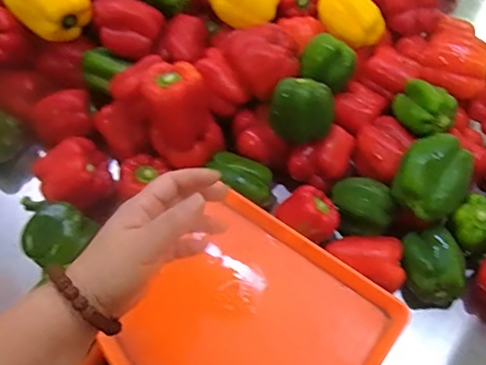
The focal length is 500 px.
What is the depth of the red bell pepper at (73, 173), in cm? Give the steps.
Endpoints: (41, 193), (107, 157)
Real span ~ 9.8 cm
Span in pixels = sqrt((107 - 41)**2 + (193 - 157)**2) = 75 px
Depth = focal length * real span / span in pixels = 500 * 9.8 / 75 = 65.3 cm
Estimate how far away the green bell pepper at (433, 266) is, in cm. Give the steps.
Endpoints: (438, 225), (438, 307)
Real span ~ 10.4 cm
Span in pixels = 307 - 225 = 82 px
Depth = focal length * real span / span in pixels = 500 * 10.4 / 82 = 63.4 cm
